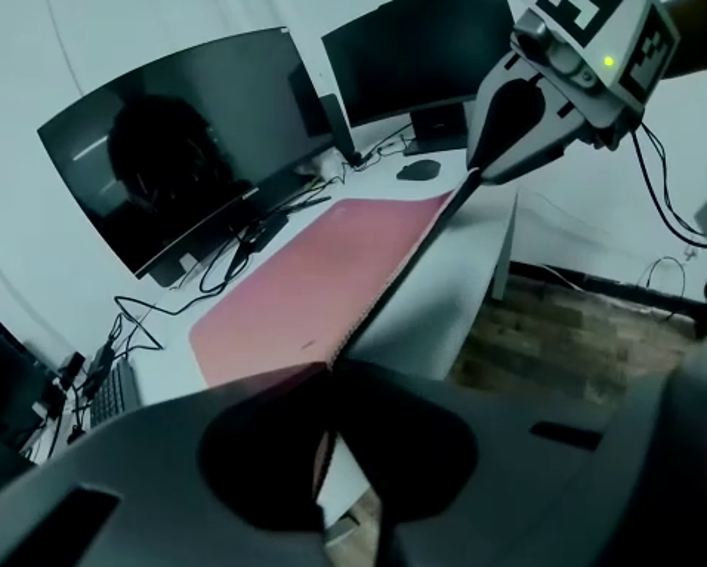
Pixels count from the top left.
Input: Give a pixel on any monitors, and its distance along the optical axis in m.
Output: (194, 131), 0.32 meters
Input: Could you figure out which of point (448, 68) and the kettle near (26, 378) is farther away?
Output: can't see any kettle
